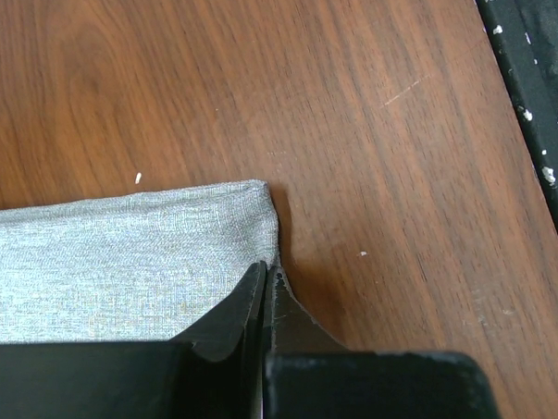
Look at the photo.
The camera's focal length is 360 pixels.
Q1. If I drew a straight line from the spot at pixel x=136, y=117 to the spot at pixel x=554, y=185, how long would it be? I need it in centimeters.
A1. Roughly 18.0 centimeters.

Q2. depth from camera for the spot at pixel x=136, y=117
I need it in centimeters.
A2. Around 17.5 centimeters.

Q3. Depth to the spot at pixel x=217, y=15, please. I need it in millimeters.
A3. The spot at pixel x=217, y=15 sits about 164 millimeters away.

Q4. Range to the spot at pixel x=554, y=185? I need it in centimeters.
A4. Estimated at 12.9 centimeters.

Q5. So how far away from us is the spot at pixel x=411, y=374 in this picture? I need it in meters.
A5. Its depth is about 0.031 meters.

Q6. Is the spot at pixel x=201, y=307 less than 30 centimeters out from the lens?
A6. yes

